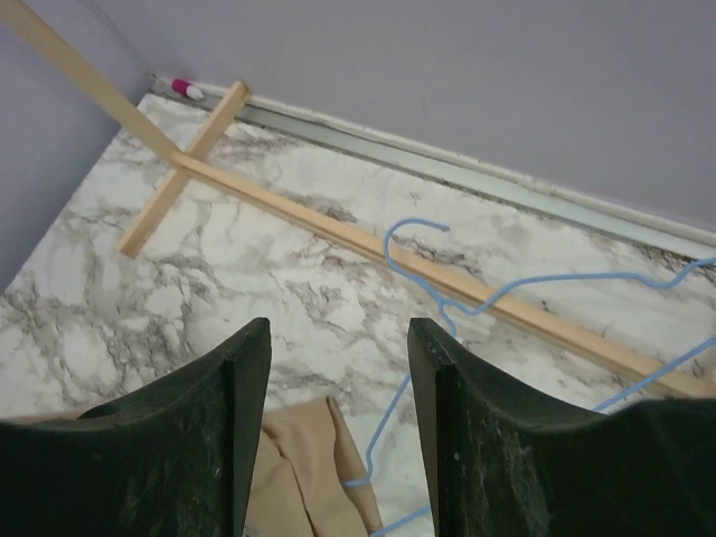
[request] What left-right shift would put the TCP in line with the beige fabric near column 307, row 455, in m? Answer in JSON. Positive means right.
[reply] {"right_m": -0.041}
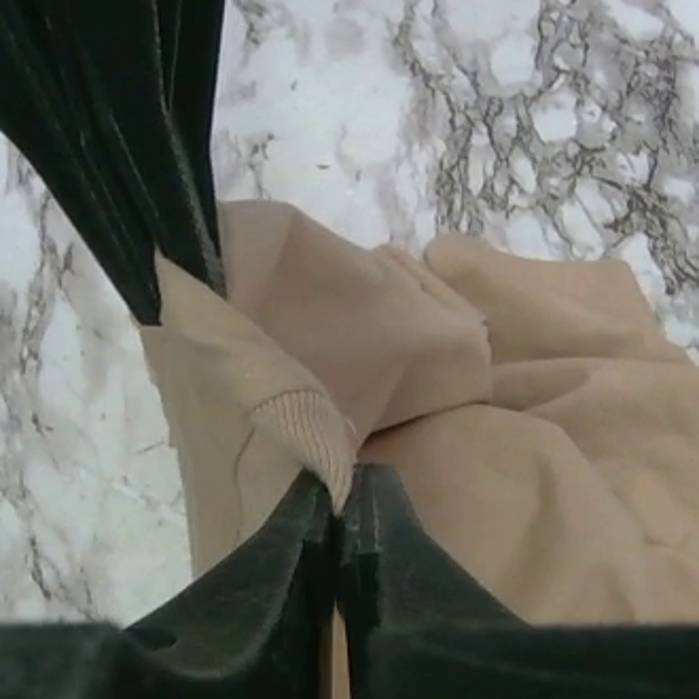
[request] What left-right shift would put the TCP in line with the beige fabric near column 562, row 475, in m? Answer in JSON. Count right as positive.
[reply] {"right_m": 0.069}
